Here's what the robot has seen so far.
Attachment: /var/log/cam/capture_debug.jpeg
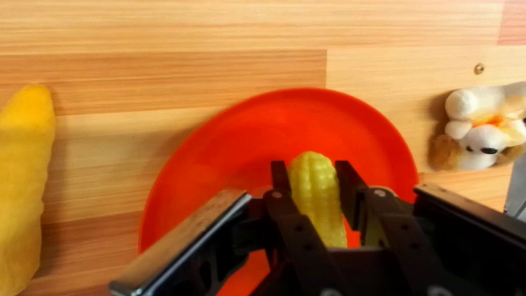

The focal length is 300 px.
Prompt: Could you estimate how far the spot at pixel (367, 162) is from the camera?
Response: 0.220 metres

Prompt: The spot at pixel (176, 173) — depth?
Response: 0.186 metres

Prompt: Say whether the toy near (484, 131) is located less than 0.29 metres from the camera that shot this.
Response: yes

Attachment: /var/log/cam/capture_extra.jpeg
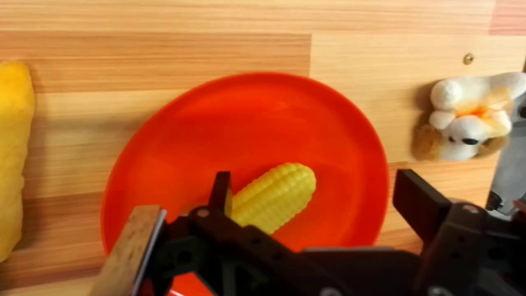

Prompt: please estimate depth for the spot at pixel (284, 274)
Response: 0.075 metres

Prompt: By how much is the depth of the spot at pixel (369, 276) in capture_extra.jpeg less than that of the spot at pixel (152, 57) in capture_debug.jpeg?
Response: 0.084 metres

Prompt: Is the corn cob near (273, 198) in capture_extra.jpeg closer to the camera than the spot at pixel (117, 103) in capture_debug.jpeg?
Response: no

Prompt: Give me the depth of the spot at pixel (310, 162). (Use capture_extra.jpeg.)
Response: 0.217 metres

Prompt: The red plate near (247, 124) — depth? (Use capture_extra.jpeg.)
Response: 0.196 metres

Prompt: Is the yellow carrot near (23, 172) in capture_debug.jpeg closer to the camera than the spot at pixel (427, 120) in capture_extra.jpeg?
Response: yes

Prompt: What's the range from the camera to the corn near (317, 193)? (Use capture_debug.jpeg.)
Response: 0.160 metres

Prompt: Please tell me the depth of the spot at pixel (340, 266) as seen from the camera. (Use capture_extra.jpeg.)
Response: 0.089 metres

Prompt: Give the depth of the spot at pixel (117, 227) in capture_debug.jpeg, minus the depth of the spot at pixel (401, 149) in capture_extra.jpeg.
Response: -0.051 metres

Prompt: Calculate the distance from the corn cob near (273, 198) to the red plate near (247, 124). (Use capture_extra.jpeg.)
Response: 0.052 metres

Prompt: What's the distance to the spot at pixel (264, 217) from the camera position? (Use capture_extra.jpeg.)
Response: 0.199 metres

